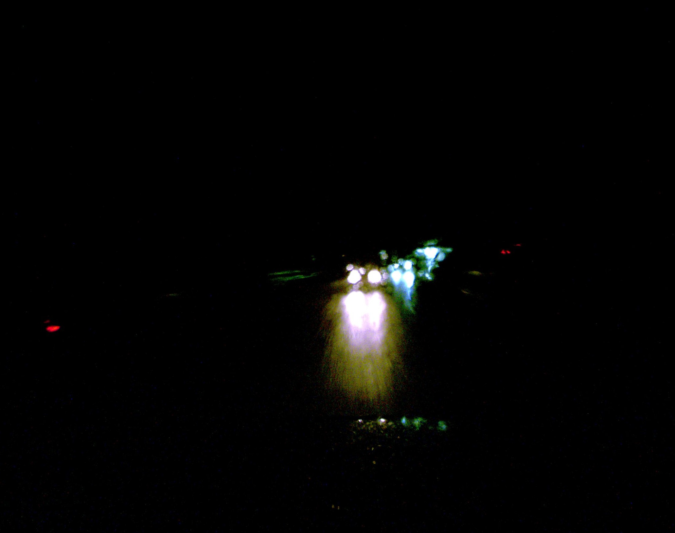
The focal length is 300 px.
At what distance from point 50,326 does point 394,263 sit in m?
59.4

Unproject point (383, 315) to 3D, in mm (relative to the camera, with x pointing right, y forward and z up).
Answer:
(1420, 9175, -1507)

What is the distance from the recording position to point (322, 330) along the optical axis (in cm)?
763

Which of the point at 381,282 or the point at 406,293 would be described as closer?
the point at 406,293

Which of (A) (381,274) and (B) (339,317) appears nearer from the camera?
(B) (339,317)

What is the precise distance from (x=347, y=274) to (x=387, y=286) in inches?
611

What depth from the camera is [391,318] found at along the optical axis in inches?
336

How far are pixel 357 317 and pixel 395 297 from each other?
15.9 feet

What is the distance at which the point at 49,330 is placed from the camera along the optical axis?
18.9 feet

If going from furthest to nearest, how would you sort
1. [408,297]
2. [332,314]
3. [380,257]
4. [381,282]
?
[380,257] > [381,282] > [408,297] > [332,314]

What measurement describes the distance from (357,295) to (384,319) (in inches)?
229

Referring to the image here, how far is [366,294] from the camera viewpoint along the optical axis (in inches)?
587

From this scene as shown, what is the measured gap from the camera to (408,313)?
9.42m

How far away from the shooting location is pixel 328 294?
15443 millimetres

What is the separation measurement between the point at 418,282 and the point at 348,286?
16.2 ft

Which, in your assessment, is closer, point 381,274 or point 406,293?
point 406,293

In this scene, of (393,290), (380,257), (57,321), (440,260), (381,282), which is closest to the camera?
(57,321)

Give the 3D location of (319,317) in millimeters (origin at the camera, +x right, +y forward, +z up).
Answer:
(-567, 9306, -1586)

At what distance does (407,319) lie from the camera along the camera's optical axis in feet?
27.9

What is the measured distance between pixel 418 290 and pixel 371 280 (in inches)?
132

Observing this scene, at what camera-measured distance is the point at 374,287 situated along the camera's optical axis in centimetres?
1805

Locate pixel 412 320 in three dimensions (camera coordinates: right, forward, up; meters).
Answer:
(2.09, 8.29, -1.50)

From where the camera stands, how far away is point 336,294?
15.3m
